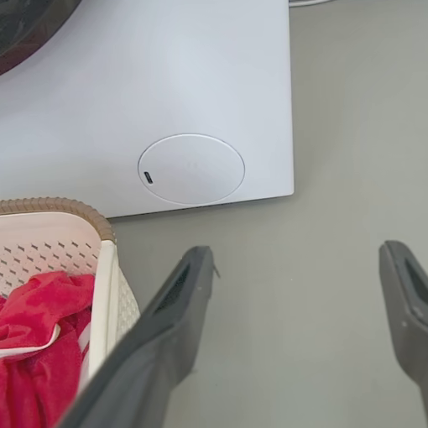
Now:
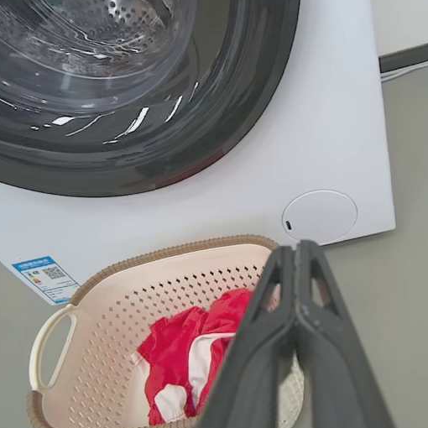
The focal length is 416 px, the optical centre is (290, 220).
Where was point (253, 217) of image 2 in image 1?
[95, 161]
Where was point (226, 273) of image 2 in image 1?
[30, 250]
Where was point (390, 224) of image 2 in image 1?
[287, 188]
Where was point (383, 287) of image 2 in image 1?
[268, 278]
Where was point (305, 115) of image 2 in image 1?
[169, 17]
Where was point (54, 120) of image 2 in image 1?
out of view
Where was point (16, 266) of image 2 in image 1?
out of view
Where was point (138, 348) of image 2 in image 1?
out of view
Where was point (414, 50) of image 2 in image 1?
out of view
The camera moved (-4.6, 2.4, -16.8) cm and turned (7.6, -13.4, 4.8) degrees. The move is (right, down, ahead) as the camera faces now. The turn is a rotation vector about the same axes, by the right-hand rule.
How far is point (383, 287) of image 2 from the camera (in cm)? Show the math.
Same point in image 1: (268, 278)
Lens distortion: small
Without the rotation = (268, 278) rotated by (-7.6, 13.4, -4.8) degrees = (375, 335)
Disparity in y = 335 - 287 = 48 px
Pixels from centre = 335 - 220 = 115 px
Depth = (focal length * move down - pixels from centre * move ahead) / disparity = (416 * 2.4 - 115 * (-16.8)) / 48 = (998.4 - (-1932)) / 48 = 2930.4 / 48 = 61.1 cm
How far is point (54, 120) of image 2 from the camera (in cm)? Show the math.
Same point in image 1: out of view, so can't triangulate
Depth by eye: about 50.0 cm
